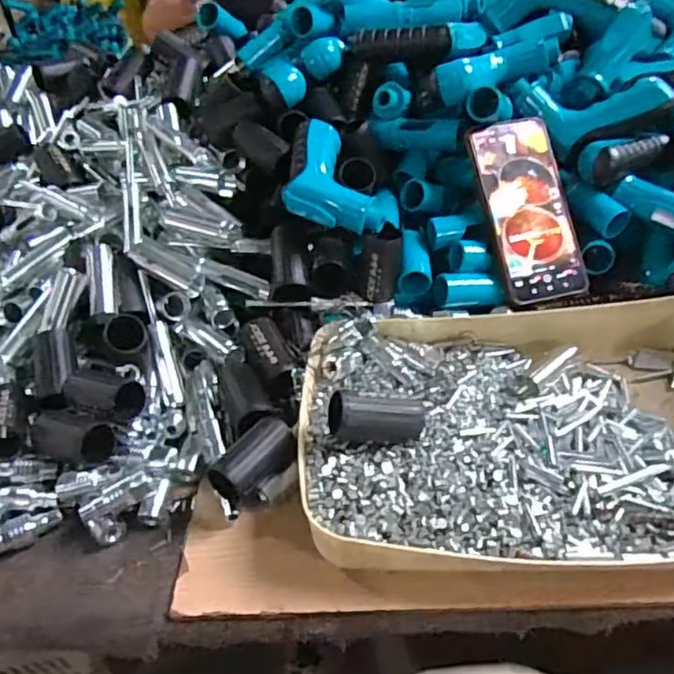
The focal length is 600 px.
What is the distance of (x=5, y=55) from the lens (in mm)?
2174

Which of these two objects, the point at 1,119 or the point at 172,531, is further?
the point at 1,119

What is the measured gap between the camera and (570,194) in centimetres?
55.7

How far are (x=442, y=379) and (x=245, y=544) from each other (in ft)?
0.673

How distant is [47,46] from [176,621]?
234.0 centimetres

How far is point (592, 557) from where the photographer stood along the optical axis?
0.359 metres

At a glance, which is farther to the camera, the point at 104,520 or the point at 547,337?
the point at 547,337

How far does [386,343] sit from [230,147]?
26.5 cm

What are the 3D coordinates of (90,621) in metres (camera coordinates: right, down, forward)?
(-0.166, 0.191, 0.406)

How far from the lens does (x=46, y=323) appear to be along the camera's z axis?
1.677 feet

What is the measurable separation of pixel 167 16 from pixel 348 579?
105.0cm

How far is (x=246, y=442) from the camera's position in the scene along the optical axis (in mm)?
432

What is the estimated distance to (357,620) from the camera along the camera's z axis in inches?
15.16

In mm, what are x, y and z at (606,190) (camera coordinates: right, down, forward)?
(248, -134, 555)

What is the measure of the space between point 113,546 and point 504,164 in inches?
17.57

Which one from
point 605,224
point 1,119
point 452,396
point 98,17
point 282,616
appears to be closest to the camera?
point 282,616

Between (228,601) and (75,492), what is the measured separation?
5.81 inches

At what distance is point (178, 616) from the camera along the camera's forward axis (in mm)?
394

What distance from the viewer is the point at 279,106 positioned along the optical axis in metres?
0.580

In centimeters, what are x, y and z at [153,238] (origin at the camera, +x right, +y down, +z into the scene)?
(-17.7, -9.6, 58.4)

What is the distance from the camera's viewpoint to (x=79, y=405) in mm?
473

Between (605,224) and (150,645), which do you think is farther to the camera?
(605,224)

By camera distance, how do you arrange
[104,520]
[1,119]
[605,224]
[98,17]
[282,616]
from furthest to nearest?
[98,17] → [1,119] → [605,224] → [104,520] → [282,616]
